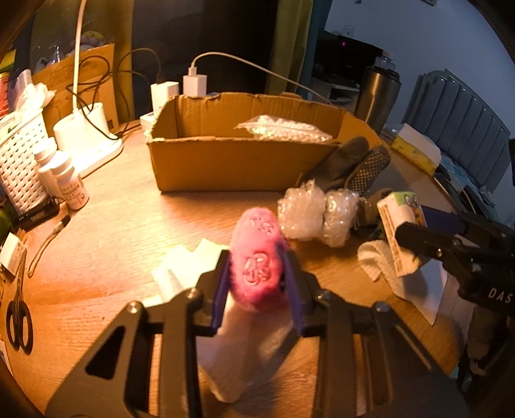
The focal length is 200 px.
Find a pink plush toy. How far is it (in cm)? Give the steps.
Location: (261, 231)
Edges: (231, 258), (282, 258)
Span in pixels = 282 - 231 = 51 px
Physical span ≈ 2.9 cm
Depth = focal length * physical span / span in pixels = 200 * 2.9 / 51 = 11.4 cm
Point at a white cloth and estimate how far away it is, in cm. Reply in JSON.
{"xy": [183, 267], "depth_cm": 13.7}
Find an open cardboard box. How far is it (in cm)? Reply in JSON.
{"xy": [232, 167], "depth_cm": 17.3}
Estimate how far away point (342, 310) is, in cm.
6.4
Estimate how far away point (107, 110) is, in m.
0.240
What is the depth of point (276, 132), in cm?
17.1
